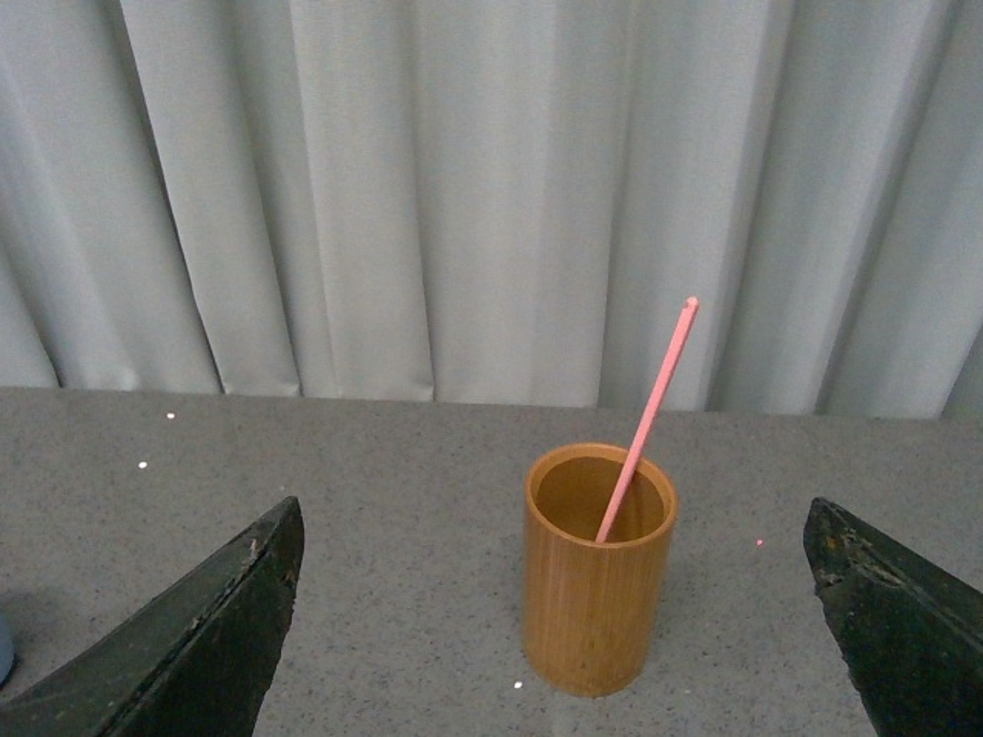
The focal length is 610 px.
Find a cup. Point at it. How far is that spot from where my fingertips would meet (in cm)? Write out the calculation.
Where the fingertips would meet: at (540, 513), depth ≈ 10.0 cm
Cup: at (592, 591), depth ≈ 31.3 cm
Ahead = object depth - fingertip depth = 31.3 - 10.0 = 21.3 cm
Right of the fingertips ≈ 4.3 cm
Down from the fingertips ≈ 8.8 cm
Distance = sqrt(ahead^2 + right^2 + down^2) = sqrt(21.3^2 + 4.3^2 + 8.8^2) = 23.4 cm
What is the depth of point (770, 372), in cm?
63.6
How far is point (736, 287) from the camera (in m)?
0.594
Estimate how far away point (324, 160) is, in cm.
49.6
